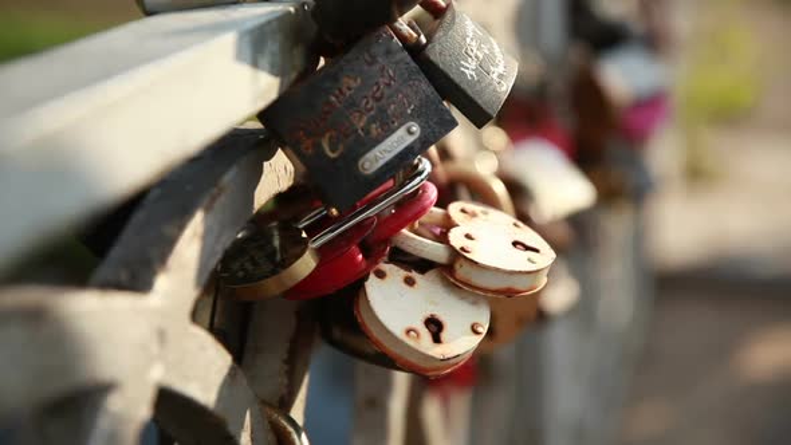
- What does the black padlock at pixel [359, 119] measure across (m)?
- 0.060 metres
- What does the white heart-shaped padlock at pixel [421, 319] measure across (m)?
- 0.055 metres
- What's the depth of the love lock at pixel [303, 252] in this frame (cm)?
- 71.7 centimetres
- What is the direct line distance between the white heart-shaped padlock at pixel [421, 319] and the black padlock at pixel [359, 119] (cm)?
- 10.5 centimetres
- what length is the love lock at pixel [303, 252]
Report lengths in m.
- 0.099 metres
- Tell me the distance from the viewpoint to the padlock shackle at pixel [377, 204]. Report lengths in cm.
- 73.7 centimetres
